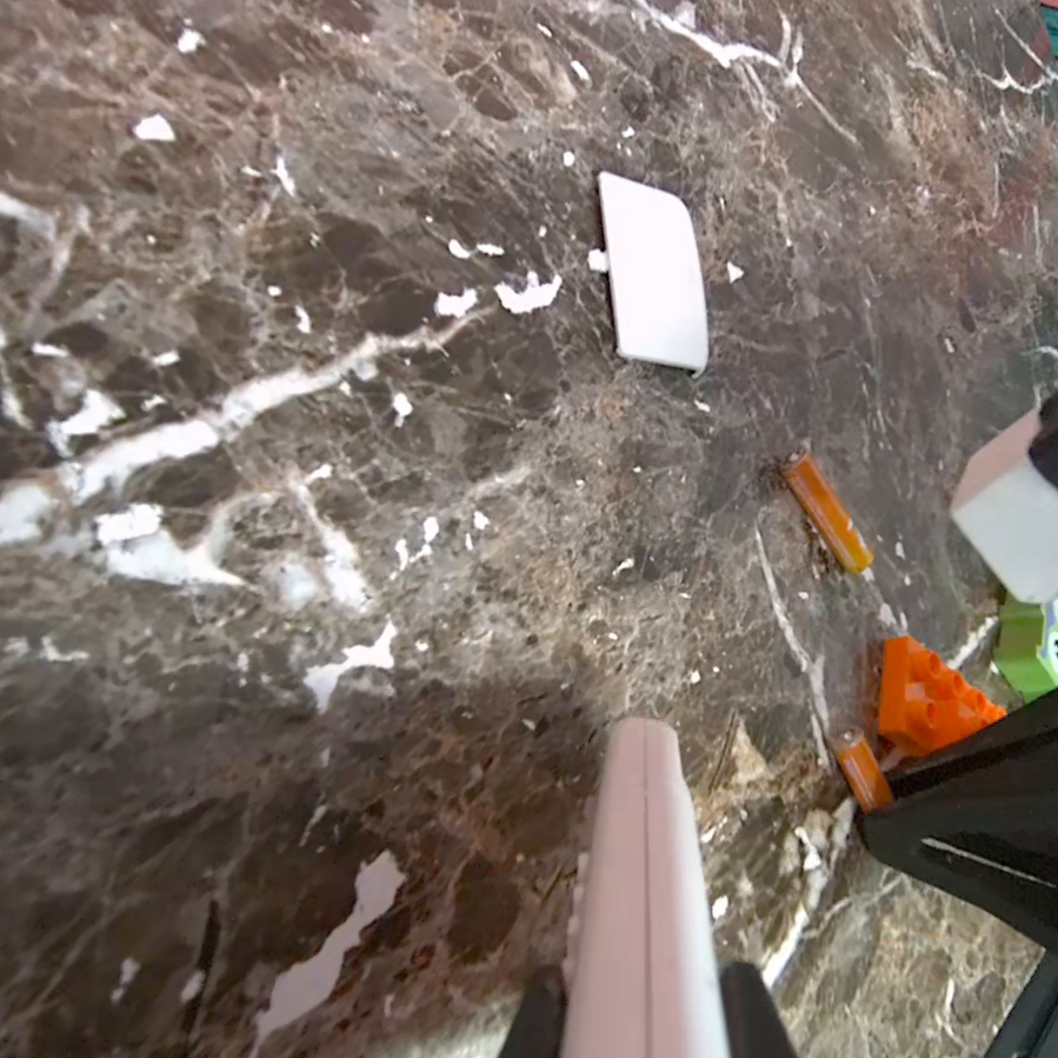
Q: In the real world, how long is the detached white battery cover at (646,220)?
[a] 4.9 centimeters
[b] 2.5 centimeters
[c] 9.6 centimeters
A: [a]
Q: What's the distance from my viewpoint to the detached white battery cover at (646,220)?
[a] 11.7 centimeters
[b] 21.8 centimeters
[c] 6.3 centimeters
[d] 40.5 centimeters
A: [b]
